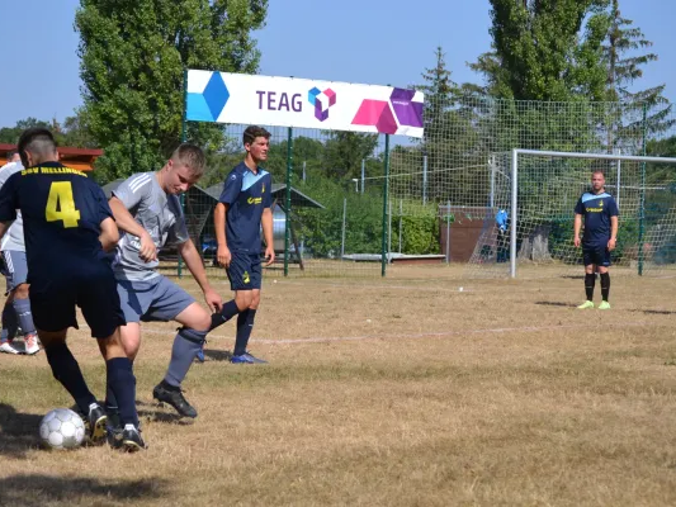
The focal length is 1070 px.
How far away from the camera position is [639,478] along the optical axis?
5044 mm

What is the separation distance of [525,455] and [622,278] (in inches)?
749

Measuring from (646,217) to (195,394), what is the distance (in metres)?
20.1

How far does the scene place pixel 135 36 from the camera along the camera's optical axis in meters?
36.6

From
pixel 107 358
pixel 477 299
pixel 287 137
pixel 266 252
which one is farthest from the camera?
pixel 287 137

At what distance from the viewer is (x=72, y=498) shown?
4679mm

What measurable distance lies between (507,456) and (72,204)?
2.60 m

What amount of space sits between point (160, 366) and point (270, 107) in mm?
14098

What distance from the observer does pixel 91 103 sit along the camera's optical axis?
37.3 m

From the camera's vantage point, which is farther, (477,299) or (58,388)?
(477,299)

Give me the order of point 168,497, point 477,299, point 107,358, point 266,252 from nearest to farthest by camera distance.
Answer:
1. point 168,497
2. point 107,358
3. point 266,252
4. point 477,299

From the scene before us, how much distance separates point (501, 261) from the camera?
23.6 meters

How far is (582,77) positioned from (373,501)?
35.2 metres

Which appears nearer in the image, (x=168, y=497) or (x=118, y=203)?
(x=168, y=497)

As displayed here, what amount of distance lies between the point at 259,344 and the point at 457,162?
14.8m

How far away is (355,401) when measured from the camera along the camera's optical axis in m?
7.27

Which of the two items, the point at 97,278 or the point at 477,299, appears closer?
the point at 97,278

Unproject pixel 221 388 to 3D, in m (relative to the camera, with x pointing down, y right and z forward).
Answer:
(1.00, -0.86, 7.85)

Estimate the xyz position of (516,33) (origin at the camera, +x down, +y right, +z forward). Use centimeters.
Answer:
(-796, 647, 3867)

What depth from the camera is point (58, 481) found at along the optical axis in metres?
5.04

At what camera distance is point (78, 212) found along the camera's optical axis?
5.54 m

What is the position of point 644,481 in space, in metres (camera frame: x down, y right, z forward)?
(1.06, 1.43, 4.99)

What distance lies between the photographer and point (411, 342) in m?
10.8
